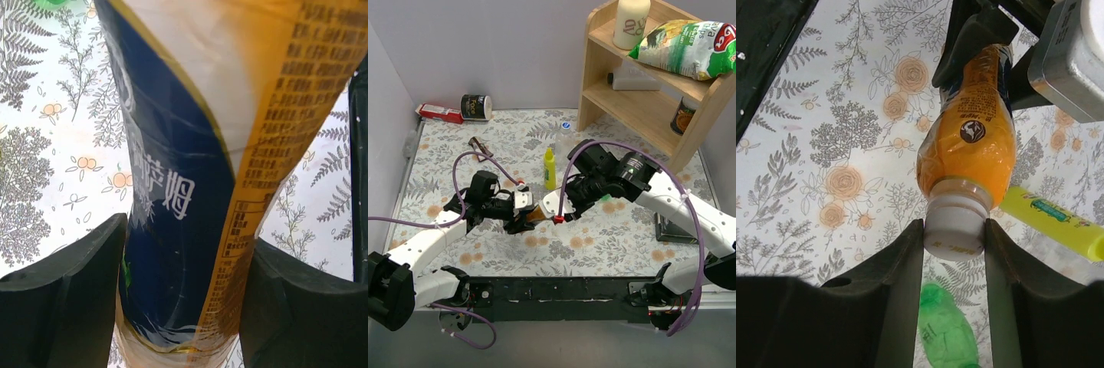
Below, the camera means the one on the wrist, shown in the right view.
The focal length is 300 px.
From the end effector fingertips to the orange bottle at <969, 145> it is 4cm.
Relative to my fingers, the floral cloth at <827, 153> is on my left.
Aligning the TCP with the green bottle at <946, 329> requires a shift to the left.
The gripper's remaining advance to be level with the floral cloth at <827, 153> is 16cm.
